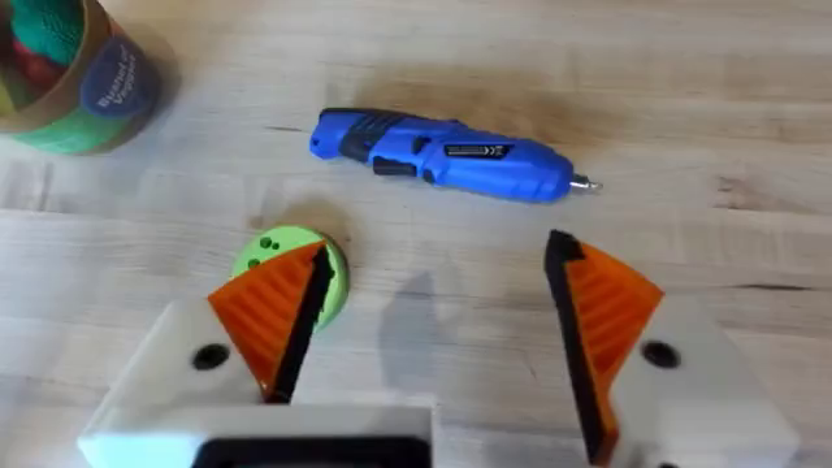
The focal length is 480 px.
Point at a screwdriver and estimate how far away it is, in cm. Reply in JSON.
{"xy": [442, 155], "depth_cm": 36.3}
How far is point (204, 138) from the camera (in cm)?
43.3
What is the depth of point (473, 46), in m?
0.429
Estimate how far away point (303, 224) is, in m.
0.406
